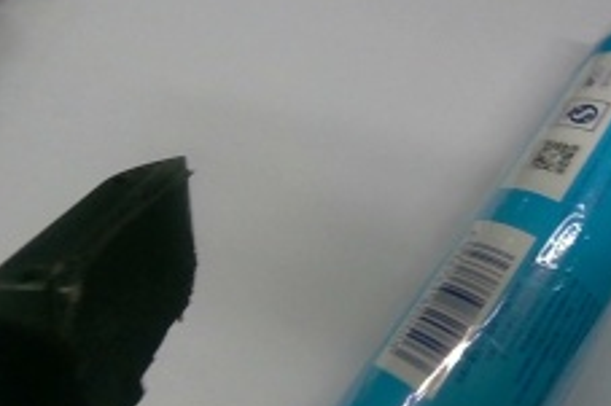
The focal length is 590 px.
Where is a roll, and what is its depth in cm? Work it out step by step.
Pixel: (534, 259)
Opposite edges: (468, 235), (597, 323)
Apparent size = √((597 − 468)² + (323 − 235)²) = 156 px
Actual size ≈ 5.0 cm
Distance from the camera = focal length × actual size / apparent size = 590 × 5.0 / 156 = 18.9 cm
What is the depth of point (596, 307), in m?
0.189
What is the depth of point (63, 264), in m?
0.063
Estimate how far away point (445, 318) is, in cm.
18.3
